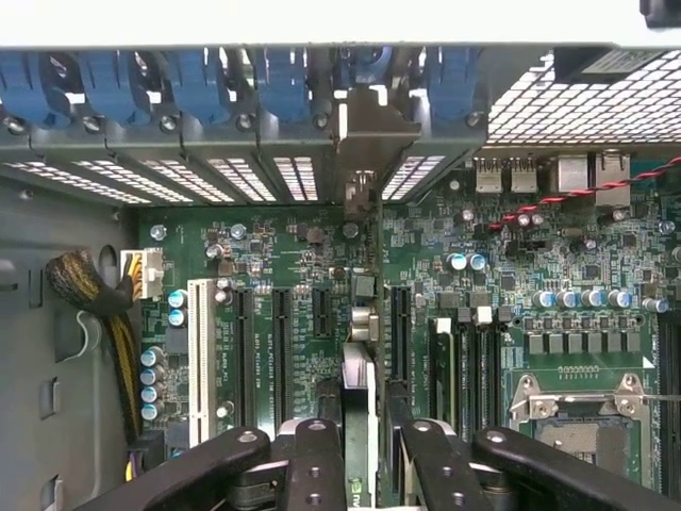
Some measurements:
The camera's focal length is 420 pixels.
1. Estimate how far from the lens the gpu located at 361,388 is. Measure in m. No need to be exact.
0.14 metres
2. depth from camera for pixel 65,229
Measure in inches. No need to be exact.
7 inches
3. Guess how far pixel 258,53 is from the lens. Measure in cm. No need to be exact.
9 centimetres
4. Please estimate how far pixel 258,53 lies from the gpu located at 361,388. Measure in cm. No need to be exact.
10 centimetres
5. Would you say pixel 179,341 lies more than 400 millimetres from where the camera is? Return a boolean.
False
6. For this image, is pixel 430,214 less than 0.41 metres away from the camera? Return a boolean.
True
